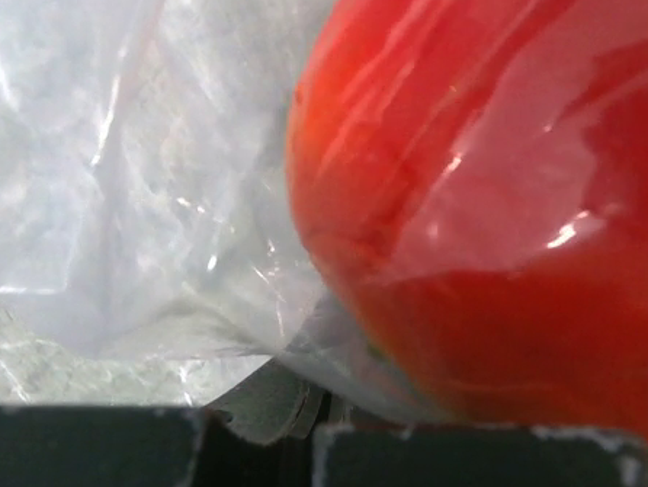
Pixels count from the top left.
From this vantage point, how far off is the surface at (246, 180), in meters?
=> 0.135 meters
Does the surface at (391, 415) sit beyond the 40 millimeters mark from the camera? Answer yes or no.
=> Yes
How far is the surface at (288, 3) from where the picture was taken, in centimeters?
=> 10.7 centimeters
